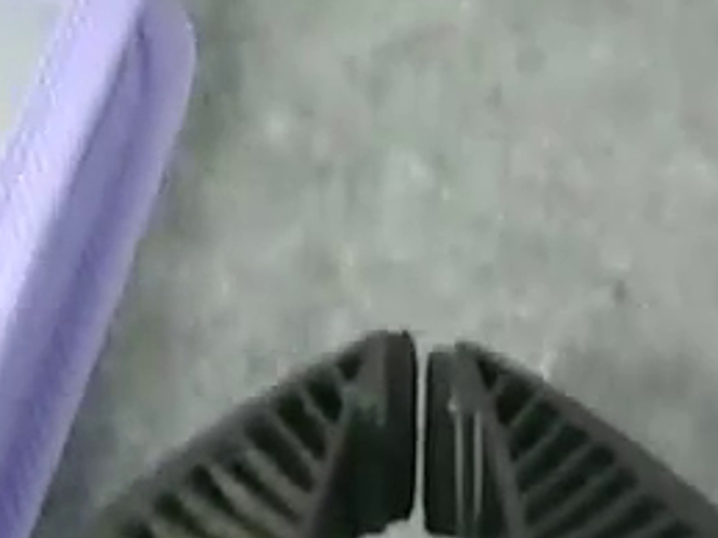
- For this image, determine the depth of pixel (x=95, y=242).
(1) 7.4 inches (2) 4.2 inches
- 1
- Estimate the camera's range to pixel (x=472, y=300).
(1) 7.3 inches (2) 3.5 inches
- 1
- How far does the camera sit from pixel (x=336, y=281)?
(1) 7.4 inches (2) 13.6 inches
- 1
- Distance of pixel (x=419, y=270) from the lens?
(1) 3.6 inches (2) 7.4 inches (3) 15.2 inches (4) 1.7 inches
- 2
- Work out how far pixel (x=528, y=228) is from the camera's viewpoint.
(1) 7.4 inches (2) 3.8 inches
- 1
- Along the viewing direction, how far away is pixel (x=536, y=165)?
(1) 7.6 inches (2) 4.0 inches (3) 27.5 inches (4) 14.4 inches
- 1
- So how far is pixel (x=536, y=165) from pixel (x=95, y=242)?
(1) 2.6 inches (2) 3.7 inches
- 1
